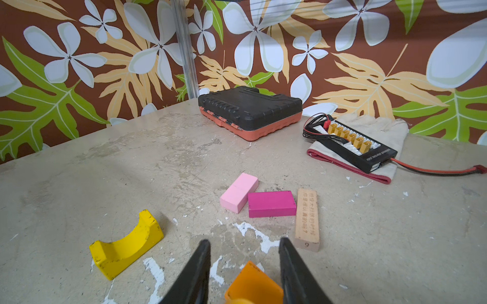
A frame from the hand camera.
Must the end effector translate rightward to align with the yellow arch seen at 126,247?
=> no
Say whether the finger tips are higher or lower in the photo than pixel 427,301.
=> higher
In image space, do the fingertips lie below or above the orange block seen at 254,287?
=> above
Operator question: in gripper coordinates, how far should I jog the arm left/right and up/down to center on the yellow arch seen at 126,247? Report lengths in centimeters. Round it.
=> left: 12 cm, down: 8 cm
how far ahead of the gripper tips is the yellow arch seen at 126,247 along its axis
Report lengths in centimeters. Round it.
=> 6 cm
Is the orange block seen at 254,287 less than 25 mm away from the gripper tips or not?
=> no
